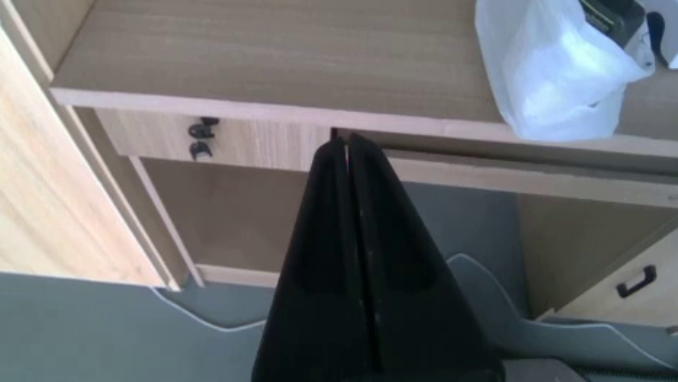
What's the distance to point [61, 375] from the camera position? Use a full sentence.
Point [61, 375] has a depth from the camera of 100 cm.

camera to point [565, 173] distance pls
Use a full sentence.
Along the camera's viewing axis, point [565, 173] is 61 cm out.

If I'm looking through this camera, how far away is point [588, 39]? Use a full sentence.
From where the picture was taken, point [588, 39] is about 41 cm away.

